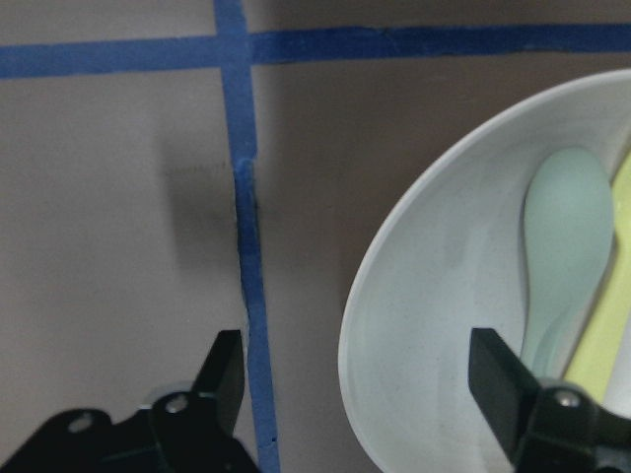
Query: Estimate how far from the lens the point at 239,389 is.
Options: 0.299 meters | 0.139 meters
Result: 0.139 meters
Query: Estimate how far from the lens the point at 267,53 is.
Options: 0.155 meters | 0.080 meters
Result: 0.155 meters
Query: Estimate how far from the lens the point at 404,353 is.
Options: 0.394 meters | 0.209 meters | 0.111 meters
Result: 0.209 meters
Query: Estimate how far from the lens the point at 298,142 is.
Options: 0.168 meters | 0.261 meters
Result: 0.168 meters
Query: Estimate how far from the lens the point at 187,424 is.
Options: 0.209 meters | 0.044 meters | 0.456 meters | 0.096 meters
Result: 0.096 meters
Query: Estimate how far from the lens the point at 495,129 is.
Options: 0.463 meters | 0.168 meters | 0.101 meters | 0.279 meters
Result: 0.168 meters
